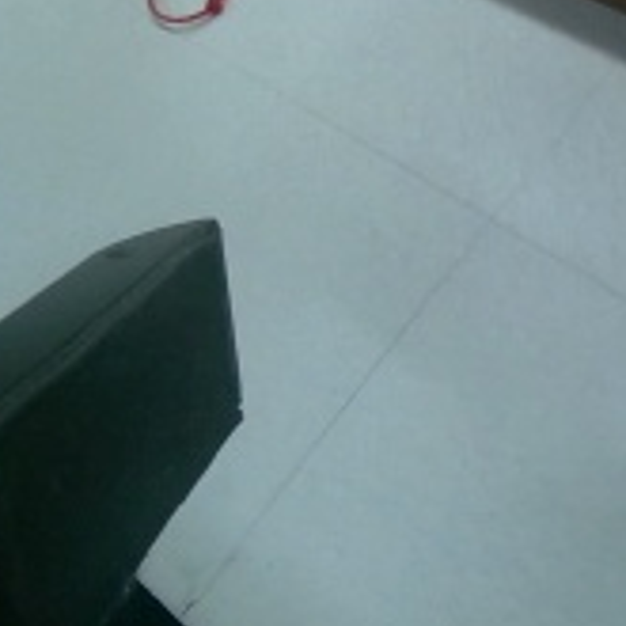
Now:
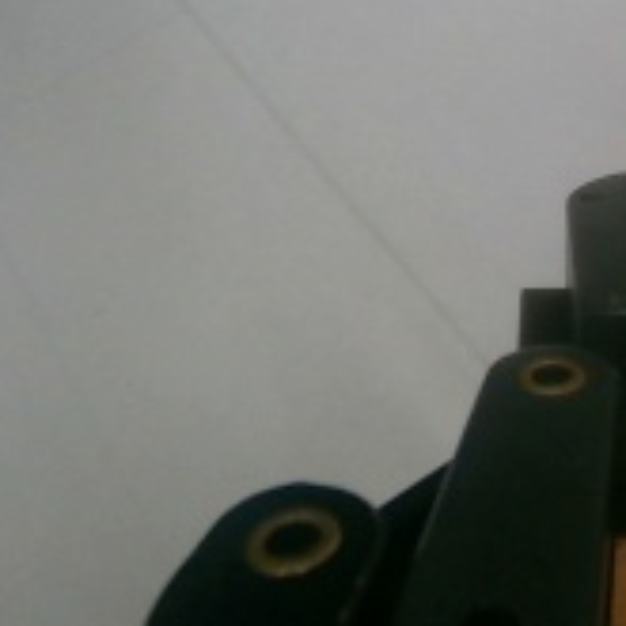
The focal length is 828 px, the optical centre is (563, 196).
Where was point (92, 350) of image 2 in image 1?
out of view
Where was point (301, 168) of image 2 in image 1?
out of view
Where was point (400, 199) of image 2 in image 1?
out of view
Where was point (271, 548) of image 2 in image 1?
on the gripper
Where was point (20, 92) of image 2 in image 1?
out of view
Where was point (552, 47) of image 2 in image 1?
out of view
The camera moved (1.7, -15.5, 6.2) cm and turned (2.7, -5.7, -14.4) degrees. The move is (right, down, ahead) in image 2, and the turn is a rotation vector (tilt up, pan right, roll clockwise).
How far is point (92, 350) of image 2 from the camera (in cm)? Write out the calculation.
Match in image 1: out of view, so can't triangulate
Estimated depth: about 23.4 cm
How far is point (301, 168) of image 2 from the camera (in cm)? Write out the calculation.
Match in image 1: out of view, so can't triangulate
Estimated depth: about 26.4 cm
